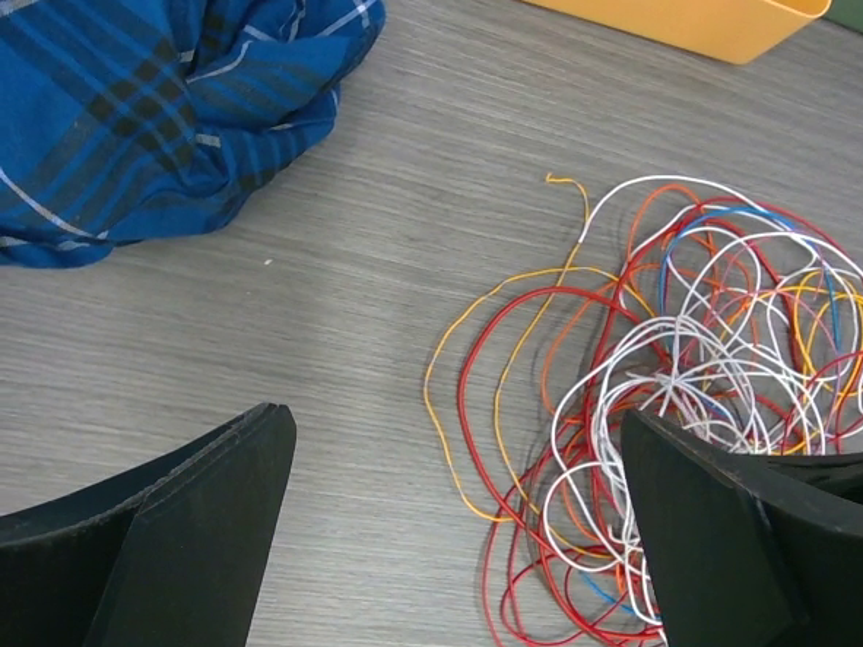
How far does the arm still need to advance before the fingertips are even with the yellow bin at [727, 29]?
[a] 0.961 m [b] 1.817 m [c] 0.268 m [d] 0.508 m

c

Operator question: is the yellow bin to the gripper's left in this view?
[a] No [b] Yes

a

